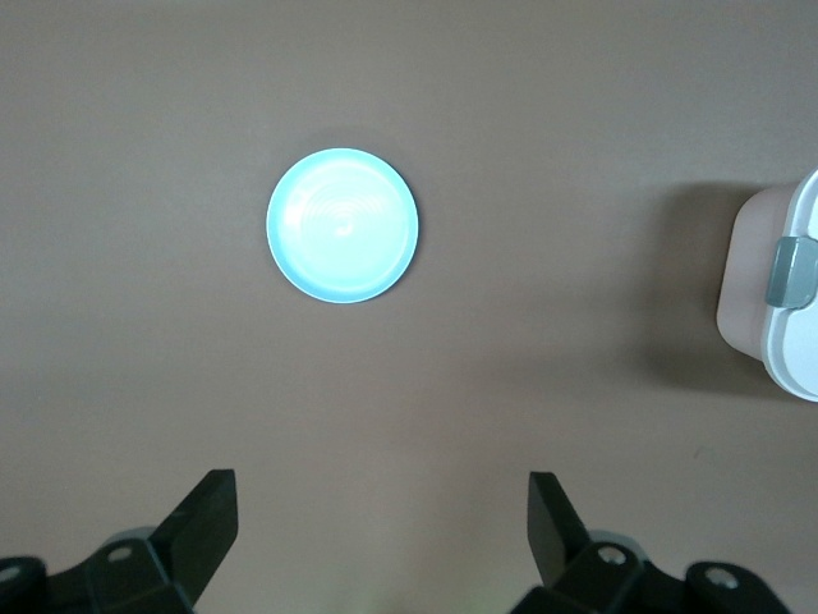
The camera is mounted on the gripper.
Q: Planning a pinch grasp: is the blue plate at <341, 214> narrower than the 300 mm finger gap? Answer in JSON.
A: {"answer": true}
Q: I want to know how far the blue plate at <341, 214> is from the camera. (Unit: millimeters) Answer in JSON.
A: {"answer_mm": 605}
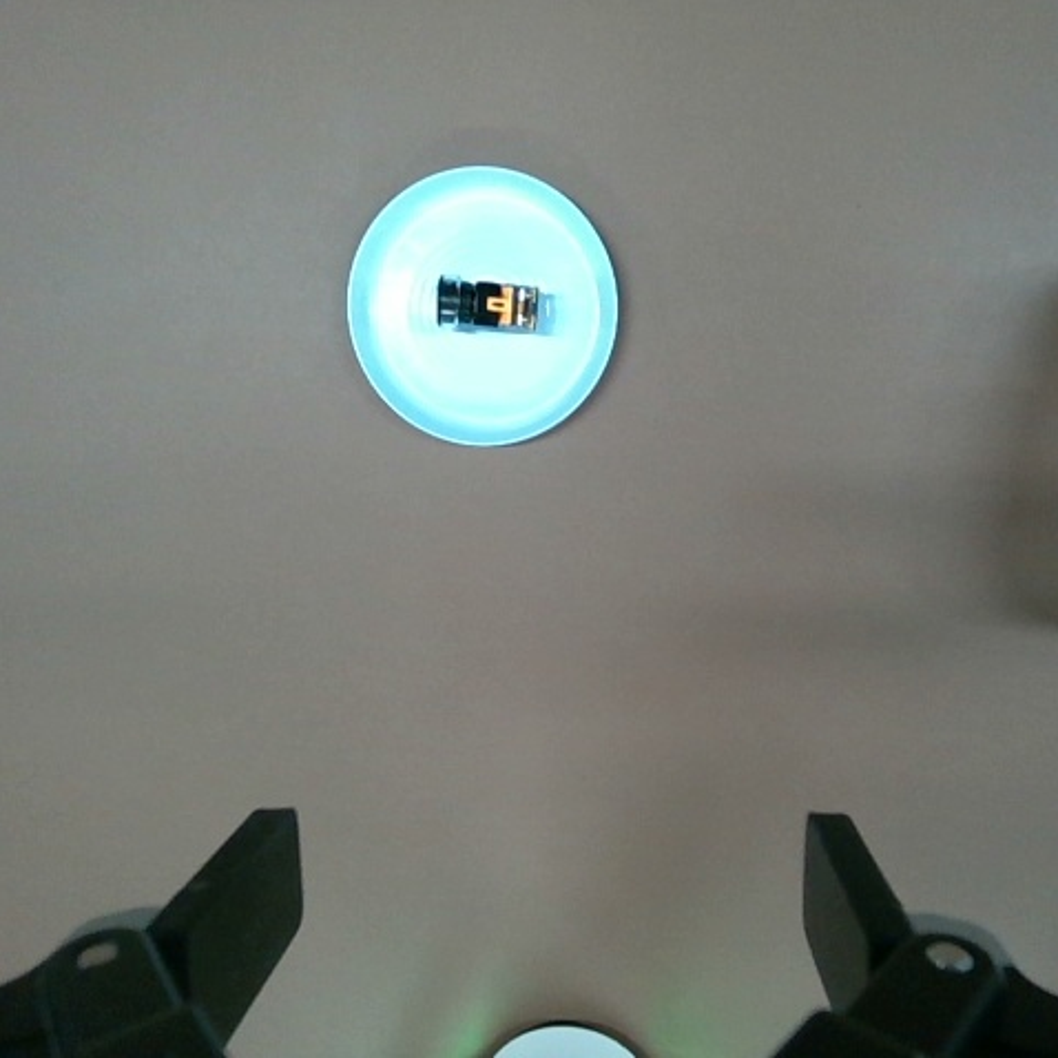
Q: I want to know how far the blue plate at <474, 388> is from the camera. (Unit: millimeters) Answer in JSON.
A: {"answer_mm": 604}
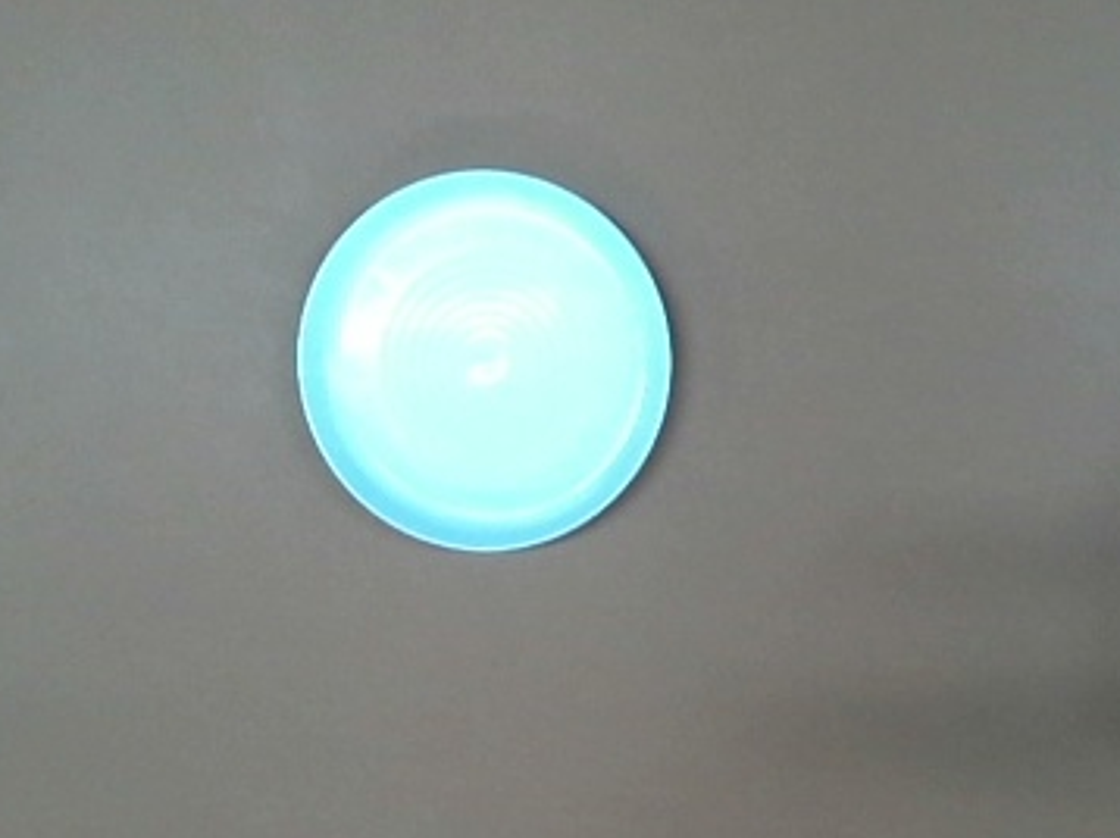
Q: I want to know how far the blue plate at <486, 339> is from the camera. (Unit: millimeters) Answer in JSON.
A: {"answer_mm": 602}
